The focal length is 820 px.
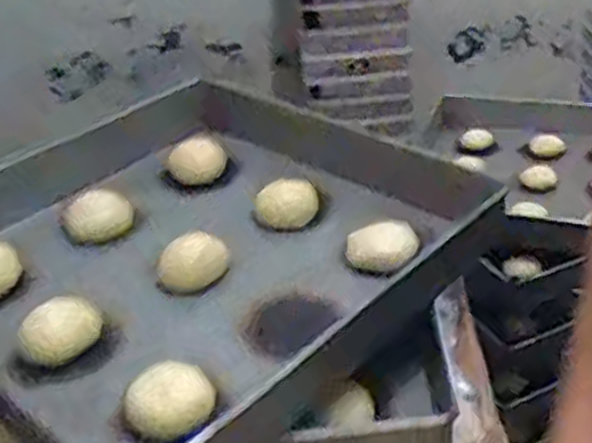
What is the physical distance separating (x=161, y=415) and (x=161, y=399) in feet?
0.037

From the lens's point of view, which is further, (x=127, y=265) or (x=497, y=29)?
(x=497, y=29)

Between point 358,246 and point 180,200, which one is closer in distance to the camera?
point 358,246

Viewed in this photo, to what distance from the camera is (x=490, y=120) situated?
1417 mm

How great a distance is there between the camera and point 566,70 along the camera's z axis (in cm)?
153.0

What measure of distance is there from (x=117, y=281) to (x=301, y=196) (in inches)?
7.23

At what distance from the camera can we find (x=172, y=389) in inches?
23.11

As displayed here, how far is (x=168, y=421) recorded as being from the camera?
574mm

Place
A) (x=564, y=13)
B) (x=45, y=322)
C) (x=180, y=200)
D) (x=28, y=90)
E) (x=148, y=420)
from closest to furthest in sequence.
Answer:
(x=148, y=420), (x=45, y=322), (x=28, y=90), (x=180, y=200), (x=564, y=13)

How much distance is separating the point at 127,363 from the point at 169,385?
63 millimetres

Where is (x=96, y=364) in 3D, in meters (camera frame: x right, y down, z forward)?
(-0.149, 0.108, 0.638)

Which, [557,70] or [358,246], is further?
[557,70]

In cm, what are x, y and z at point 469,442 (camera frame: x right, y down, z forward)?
(13.2, 16.9, 61.6)

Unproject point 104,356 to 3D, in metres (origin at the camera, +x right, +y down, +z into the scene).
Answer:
(-0.145, 0.103, 0.646)

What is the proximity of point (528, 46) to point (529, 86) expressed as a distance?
0.118 metres

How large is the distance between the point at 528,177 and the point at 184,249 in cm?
73.7

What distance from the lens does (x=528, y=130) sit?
4.595ft

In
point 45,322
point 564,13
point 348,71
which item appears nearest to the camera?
point 45,322

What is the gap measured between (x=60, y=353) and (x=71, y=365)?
16mm

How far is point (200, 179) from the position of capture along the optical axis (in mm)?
865

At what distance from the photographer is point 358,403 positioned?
2.064ft

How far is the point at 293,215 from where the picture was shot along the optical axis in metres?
0.777

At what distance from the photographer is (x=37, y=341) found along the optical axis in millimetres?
640
